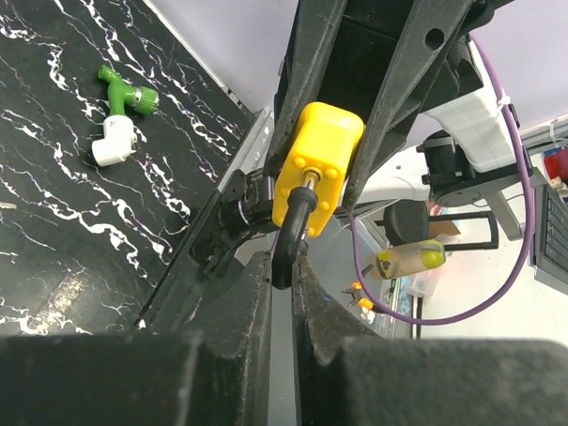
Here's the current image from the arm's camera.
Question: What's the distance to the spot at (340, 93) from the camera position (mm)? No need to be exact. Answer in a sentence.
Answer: In camera coordinates, the spot at (340, 93) has a depth of 226 mm.

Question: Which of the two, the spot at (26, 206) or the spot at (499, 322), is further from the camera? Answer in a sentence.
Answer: Between the spot at (26, 206) and the spot at (499, 322), the more distant from the lens is the spot at (499, 322).

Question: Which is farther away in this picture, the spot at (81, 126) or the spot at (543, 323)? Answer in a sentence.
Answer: From the camera's viewpoint, the farther of the spot at (81, 126) and the spot at (543, 323) is the spot at (543, 323).

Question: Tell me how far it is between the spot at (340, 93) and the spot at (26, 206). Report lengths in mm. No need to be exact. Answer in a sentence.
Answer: The estimated distance from the spot at (26, 206) to the spot at (340, 93) is 404 mm.

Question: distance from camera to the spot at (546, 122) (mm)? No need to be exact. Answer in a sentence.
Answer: From the lens, the spot at (546, 122) is about 698 mm away.

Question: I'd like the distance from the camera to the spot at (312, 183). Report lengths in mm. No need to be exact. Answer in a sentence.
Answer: Looking through the camera, the spot at (312, 183) is about 155 mm away.

